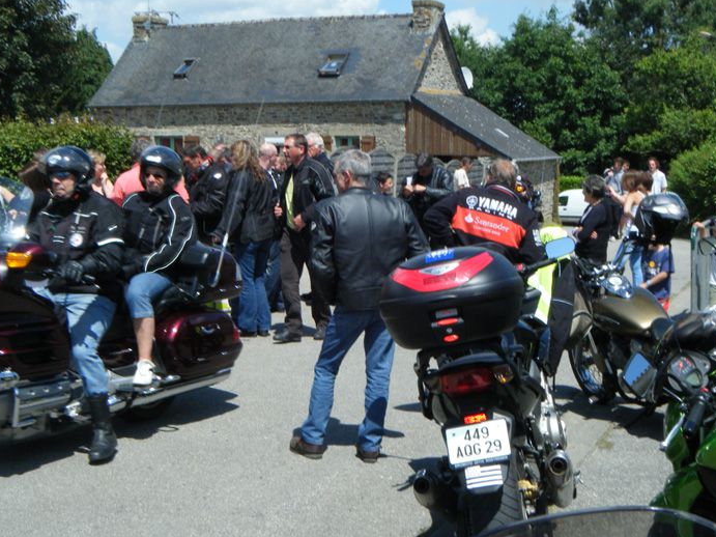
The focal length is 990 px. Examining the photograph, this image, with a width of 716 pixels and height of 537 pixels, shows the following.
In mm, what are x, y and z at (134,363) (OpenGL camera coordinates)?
(-1427, -605, -6313)

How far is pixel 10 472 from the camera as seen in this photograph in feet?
18.4

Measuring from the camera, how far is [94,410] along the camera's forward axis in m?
5.78

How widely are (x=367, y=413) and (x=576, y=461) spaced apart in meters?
1.32

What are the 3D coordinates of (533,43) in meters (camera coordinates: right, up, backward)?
(9.19, 11.83, -52.63)

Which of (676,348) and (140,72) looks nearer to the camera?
(676,348)

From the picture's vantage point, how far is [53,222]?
6.04 meters

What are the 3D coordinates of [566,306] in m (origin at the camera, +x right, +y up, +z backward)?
(1.26, -0.23, -6.04)

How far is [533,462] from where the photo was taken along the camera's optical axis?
4339mm

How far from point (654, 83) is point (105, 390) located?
1857 inches

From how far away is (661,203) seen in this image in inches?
307

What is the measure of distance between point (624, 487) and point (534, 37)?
4960cm

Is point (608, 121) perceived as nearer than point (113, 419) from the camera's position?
No

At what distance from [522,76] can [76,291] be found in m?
48.7

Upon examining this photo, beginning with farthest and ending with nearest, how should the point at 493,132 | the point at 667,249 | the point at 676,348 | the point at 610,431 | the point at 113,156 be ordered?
1. the point at 493,132
2. the point at 113,156
3. the point at 667,249
4. the point at 610,431
5. the point at 676,348

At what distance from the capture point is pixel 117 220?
6.02m

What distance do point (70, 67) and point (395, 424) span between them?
42074 mm

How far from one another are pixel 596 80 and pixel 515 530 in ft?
174

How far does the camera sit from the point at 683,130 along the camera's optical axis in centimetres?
4551

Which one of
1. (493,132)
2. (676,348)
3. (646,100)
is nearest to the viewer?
(676,348)

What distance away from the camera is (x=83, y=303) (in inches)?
233

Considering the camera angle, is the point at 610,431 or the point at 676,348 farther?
the point at 610,431

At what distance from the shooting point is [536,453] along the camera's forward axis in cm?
430
